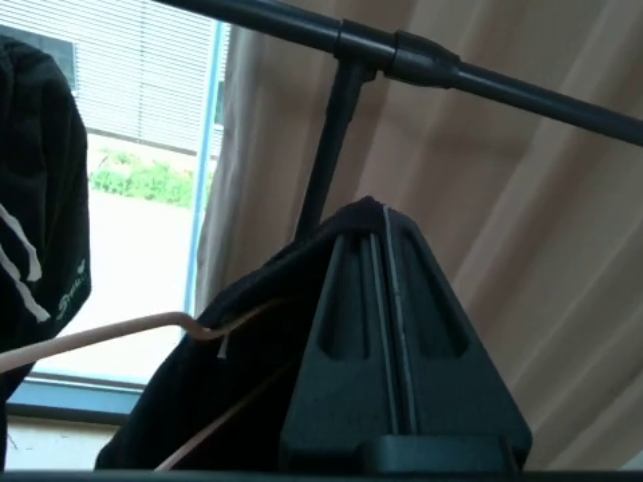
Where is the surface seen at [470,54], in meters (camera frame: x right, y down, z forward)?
(0.187, -0.232, 0.525)

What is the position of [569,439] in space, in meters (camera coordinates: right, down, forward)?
(0.648, 0.518, 1.074)

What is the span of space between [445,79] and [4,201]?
16.82 inches

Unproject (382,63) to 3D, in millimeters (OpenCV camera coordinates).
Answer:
(43, -122, 295)

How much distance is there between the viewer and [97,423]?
1175mm

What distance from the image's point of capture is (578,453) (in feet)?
3.630

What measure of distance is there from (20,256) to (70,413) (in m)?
0.893

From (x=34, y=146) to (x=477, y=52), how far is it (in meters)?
0.507

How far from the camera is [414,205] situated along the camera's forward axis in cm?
60.4

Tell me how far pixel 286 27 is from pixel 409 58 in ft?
0.284

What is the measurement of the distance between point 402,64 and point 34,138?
0.372 meters

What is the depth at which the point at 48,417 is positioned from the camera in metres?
1.151

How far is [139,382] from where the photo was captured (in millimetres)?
1200

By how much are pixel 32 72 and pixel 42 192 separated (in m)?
0.118

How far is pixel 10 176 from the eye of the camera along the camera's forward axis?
43.6 centimetres

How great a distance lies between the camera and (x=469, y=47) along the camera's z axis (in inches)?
20.62

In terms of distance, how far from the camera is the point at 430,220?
61.6 centimetres

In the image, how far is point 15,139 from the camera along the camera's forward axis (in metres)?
0.426
